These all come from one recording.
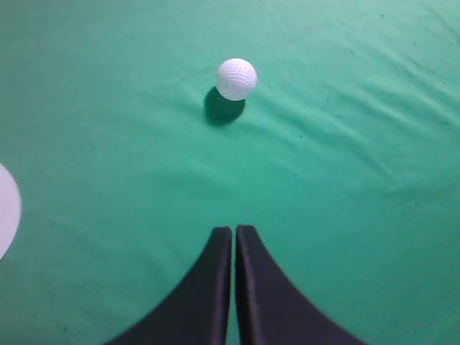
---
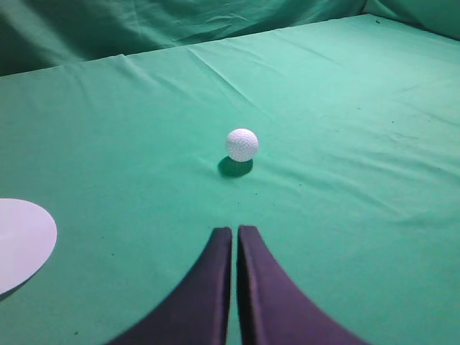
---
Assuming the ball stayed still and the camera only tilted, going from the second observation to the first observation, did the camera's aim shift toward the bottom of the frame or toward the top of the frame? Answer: toward the bottom of the frame
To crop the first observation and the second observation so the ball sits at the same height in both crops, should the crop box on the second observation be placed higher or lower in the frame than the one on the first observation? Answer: lower
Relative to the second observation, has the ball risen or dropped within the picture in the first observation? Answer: risen
